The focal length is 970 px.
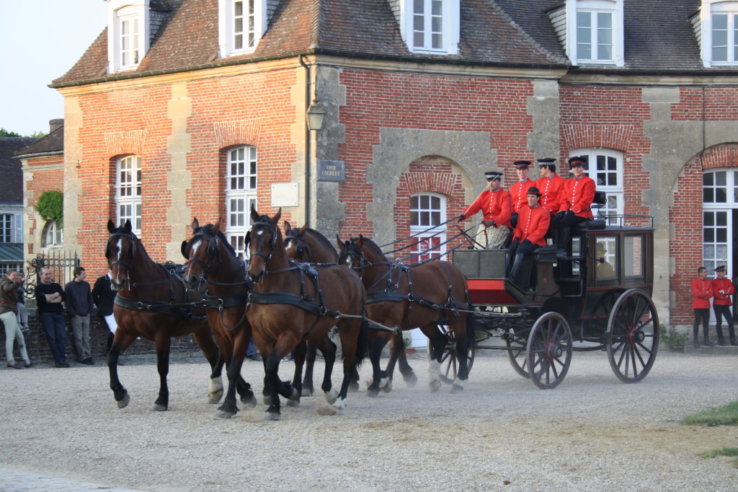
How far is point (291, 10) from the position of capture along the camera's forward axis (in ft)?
61.3

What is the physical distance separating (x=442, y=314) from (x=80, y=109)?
12025 mm

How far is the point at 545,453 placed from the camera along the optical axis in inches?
299

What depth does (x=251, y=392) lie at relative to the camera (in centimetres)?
1048

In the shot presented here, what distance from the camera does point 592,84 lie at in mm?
20062

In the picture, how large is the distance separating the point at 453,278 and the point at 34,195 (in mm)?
20290

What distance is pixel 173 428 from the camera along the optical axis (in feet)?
29.7

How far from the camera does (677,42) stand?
2075 centimetres

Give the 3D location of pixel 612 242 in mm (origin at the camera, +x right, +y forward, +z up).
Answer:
(3235, 12859, 53)

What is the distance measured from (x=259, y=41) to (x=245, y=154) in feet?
7.20

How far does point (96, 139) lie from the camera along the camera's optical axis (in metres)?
20.8

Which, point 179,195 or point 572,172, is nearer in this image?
point 572,172

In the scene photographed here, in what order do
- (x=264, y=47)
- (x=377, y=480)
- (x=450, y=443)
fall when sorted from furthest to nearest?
1. (x=264, y=47)
2. (x=450, y=443)
3. (x=377, y=480)

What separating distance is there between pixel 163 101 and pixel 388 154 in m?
4.91

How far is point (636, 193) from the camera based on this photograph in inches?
794

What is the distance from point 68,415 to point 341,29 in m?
10.3

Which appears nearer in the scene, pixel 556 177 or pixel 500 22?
pixel 556 177

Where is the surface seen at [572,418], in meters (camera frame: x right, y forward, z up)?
(1.98, 9.43, -1.68)

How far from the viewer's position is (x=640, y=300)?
43.2 feet

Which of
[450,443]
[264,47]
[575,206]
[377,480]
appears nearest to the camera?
[377,480]

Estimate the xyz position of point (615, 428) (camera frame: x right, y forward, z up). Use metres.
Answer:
(2.23, 8.80, -1.65)

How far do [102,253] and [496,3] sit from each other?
990cm

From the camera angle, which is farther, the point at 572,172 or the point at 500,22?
the point at 500,22
